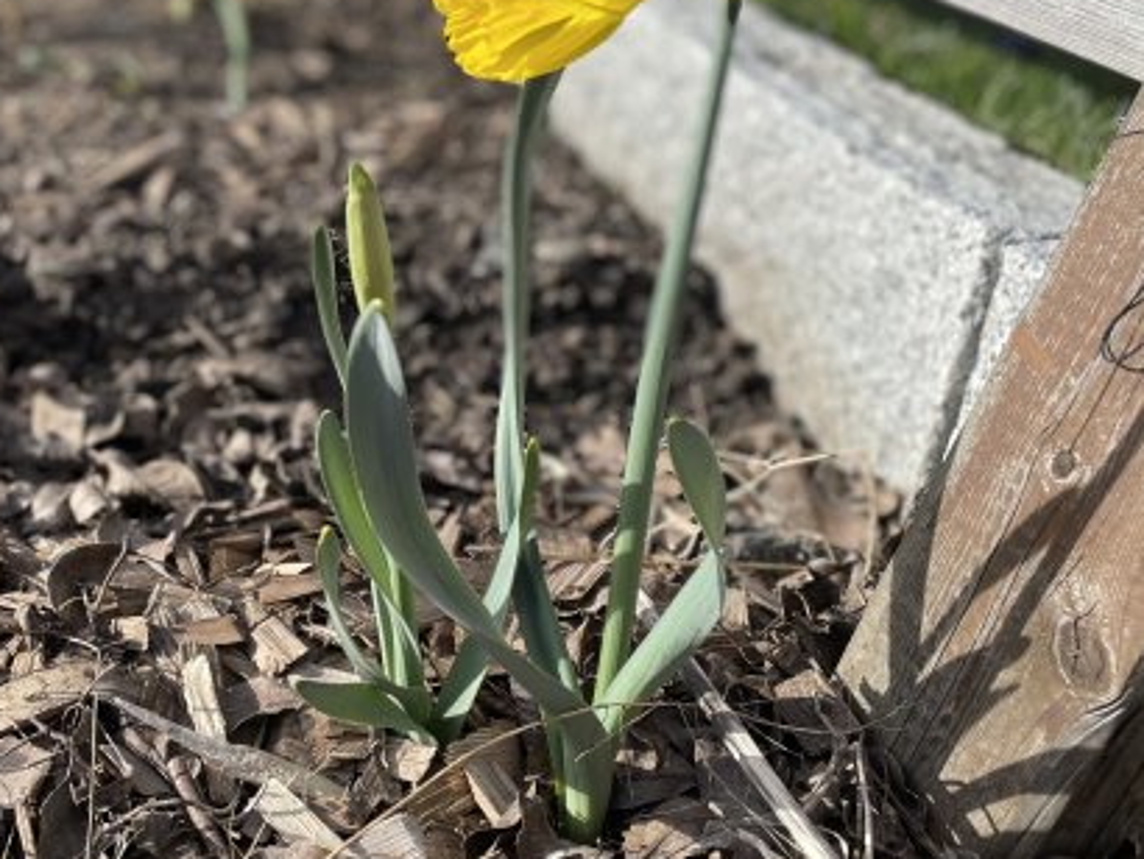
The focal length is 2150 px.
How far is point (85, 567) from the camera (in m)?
0.60
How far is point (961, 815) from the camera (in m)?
0.54
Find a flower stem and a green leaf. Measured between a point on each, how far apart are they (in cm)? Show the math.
Flower stem: at (657, 372), depth: about 51.4 cm
Green leaf: at (414, 525), depth: about 49.1 cm
Offset in the image plane: about 6.8 cm
Depth offset = 51.4 - 49.1 = 2.3 cm
Straight-line distance = sqrt(offset in the image plane^2 + depth offset^2) = sqrt(6.8^2 + 2.3^2) = 7.2 cm
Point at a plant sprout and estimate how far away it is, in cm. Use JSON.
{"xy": [364, 450], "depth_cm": 48.4}
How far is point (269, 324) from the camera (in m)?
0.73
